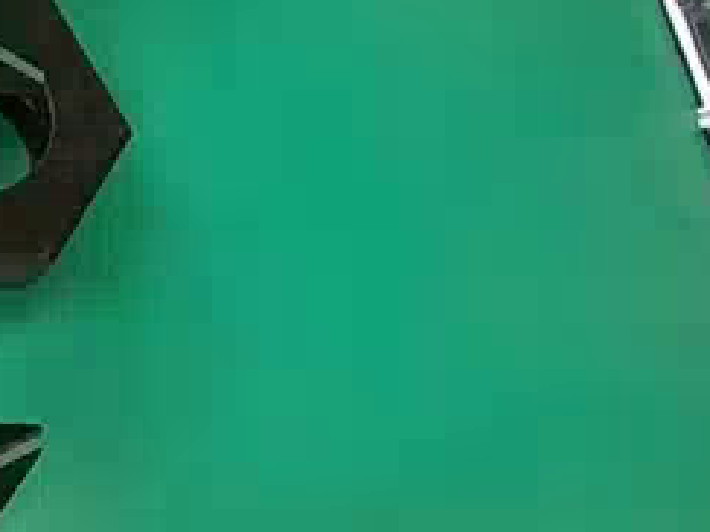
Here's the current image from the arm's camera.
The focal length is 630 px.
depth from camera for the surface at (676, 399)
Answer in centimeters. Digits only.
42.4
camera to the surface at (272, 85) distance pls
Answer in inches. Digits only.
11.1
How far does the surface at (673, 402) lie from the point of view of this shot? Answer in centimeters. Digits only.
42.2
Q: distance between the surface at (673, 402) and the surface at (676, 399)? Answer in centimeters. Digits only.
0.4
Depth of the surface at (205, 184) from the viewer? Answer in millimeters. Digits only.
255
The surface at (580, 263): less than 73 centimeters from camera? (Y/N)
Y.
